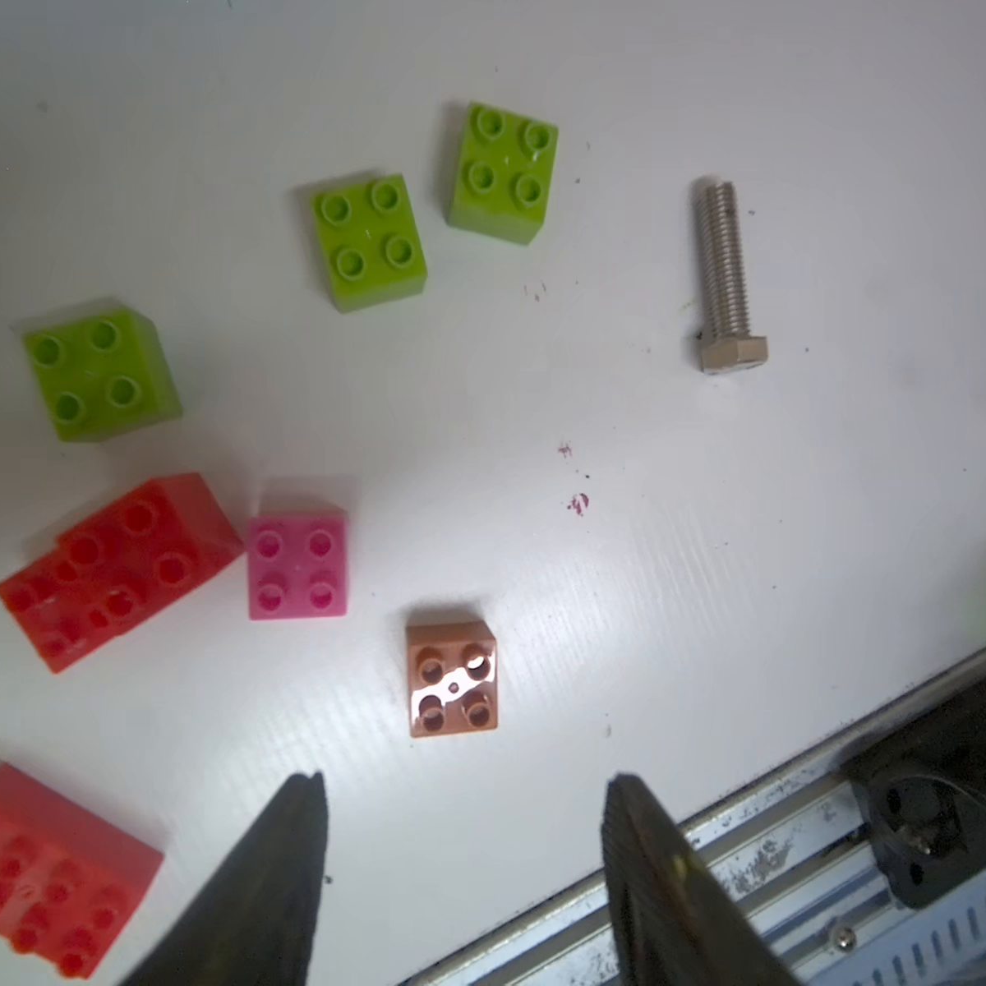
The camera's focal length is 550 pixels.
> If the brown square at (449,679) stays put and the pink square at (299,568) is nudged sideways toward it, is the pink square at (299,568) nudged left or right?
Right.
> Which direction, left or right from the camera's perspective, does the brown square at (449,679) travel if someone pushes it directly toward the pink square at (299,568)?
Left.
